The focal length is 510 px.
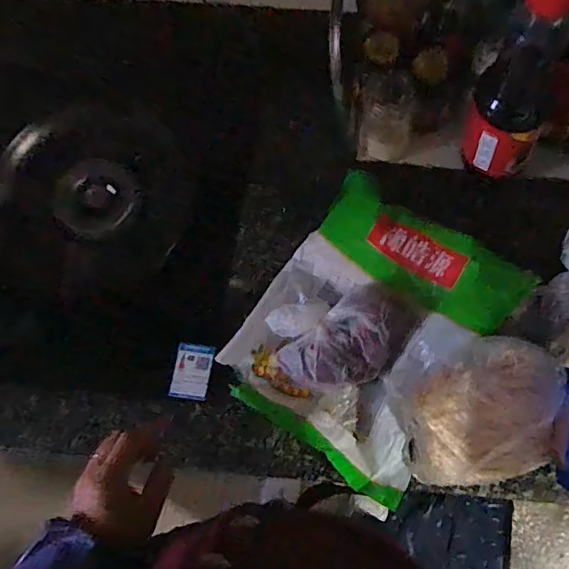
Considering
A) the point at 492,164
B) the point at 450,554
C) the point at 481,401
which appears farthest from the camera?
the point at 450,554

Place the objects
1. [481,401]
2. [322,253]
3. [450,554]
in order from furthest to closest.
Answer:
[450,554] > [322,253] > [481,401]

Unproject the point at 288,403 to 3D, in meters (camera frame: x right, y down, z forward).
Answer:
(0.008, 0.143, 0.598)

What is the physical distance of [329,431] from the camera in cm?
57.8

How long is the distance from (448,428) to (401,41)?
44.1 centimetres

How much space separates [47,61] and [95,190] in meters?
0.149

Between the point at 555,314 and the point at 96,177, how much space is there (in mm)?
567

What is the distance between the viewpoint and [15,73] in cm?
67.3

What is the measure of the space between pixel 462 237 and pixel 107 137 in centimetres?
45.5

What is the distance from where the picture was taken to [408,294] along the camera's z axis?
1.930 ft

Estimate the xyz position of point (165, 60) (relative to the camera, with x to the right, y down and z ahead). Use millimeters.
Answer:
(-143, -280, 715)

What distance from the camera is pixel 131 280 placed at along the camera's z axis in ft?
2.271

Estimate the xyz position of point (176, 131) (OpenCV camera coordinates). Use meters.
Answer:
(-0.133, -0.195, 0.721)

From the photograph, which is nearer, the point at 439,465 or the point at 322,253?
the point at 439,465

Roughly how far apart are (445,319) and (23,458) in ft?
1.781

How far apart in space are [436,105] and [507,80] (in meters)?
0.119

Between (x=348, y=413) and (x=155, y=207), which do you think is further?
(x=155, y=207)

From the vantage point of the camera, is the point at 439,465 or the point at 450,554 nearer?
the point at 439,465

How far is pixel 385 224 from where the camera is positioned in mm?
600

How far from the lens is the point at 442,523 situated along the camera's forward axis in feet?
3.999

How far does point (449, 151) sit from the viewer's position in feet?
2.076

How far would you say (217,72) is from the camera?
738 mm

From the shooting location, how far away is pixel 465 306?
0.557 m
